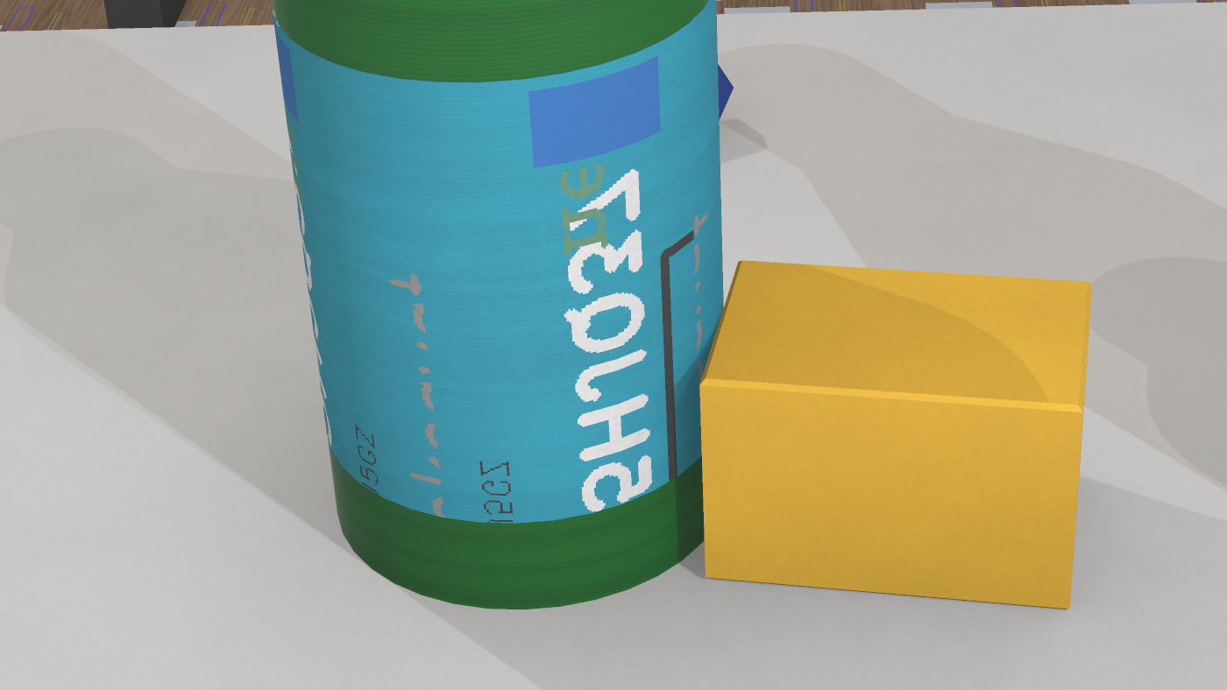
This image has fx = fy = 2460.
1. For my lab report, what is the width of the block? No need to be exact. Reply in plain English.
Something like 0.05 metres.
